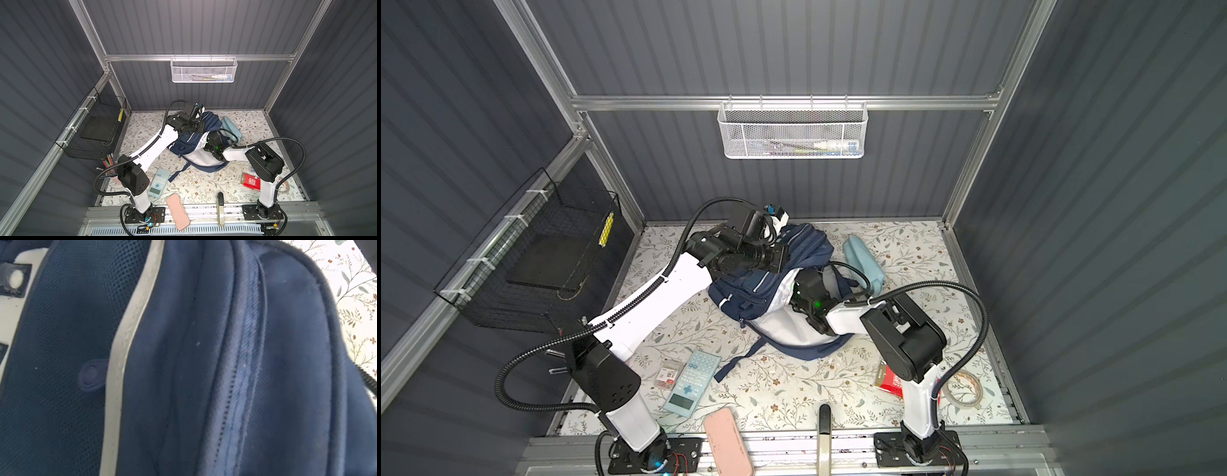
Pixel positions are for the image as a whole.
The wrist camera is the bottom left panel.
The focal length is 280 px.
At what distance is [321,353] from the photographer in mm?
98

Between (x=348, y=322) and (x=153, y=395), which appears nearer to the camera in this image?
(x=153, y=395)

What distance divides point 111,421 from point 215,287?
6.8cm

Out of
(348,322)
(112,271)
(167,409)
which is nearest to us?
(167,409)

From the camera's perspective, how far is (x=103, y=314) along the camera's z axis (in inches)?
5.34

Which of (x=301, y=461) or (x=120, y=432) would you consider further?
(x=120, y=432)

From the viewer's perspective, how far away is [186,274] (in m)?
0.118

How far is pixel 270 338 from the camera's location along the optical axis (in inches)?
4.15

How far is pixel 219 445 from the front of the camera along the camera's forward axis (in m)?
0.084

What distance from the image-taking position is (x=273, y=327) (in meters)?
0.106

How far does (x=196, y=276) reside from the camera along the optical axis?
0.115m

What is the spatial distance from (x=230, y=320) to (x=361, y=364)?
0.454 meters

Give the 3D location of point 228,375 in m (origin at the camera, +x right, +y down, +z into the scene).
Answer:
(0.013, 0.005, 0.088)

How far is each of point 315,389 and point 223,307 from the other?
0.042 metres

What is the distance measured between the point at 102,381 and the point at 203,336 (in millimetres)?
59

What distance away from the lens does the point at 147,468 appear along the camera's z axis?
110mm

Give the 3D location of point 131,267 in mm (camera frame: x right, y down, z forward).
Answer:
(-27, -40, 131)

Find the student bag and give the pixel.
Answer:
(61, 383)
